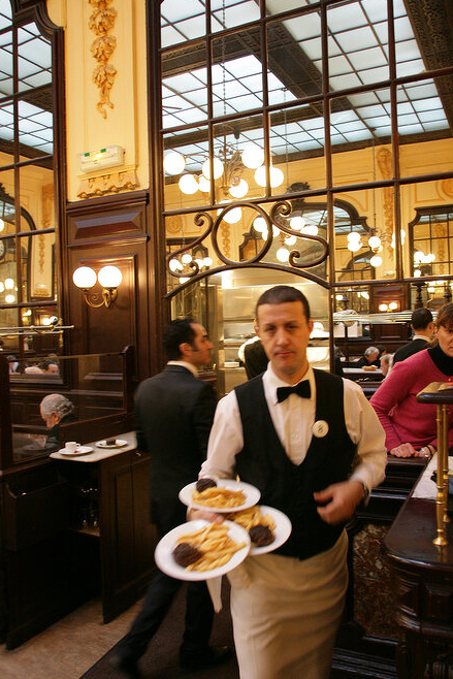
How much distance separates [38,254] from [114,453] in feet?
41.3

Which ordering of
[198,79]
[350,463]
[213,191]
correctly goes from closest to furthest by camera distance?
1. [350,463]
2. [213,191]
3. [198,79]

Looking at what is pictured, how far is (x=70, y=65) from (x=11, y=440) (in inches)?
163

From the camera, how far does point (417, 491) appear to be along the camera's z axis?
203cm

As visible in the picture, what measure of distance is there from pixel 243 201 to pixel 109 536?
296 centimetres

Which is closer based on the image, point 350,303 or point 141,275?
point 141,275

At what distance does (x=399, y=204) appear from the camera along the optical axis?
403 cm

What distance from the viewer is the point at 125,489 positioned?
12.4 ft

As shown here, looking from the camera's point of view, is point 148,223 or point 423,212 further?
point 423,212

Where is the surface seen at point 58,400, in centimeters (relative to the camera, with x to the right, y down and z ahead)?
(-129, 47, 408)

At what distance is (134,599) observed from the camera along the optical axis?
3870 mm

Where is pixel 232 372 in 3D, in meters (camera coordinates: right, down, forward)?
(0.13, 0.61, 9.79)

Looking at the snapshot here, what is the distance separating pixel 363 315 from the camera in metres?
4.47

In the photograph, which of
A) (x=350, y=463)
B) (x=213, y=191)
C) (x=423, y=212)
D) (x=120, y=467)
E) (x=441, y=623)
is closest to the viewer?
(x=441, y=623)

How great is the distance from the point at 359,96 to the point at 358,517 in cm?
914

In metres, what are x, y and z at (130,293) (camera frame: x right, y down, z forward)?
(-0.94, -0.45, 5.20)

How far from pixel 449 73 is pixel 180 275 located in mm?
2793

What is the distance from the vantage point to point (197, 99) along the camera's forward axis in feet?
33.1

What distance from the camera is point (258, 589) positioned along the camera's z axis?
178 cm

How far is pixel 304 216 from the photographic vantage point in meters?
13.1

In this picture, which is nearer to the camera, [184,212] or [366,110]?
[184,212]

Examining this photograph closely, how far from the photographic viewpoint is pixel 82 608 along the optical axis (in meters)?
3.85

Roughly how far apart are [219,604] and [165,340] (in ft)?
4.84
